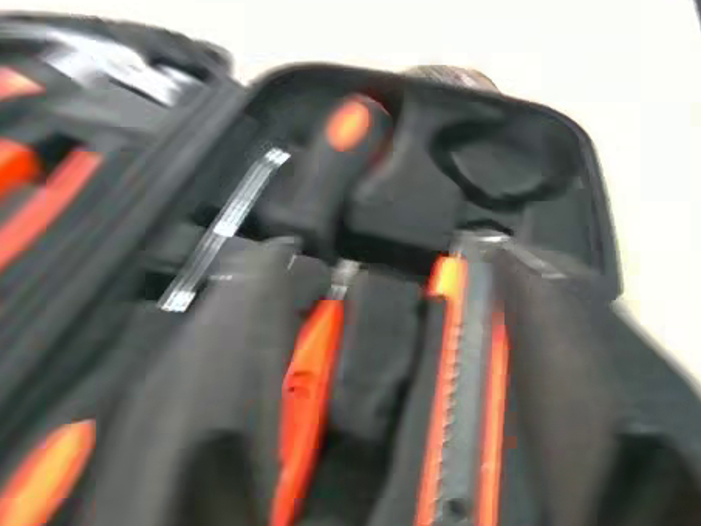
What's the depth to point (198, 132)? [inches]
I'd say 8.7 inches.
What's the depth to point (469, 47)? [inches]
I'd say 13.9 inches.
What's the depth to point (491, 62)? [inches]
I'd say 13.4 inches.
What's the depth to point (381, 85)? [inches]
I'd say 10.2 inches.
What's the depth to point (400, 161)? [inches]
I'd say 8.7 inches.
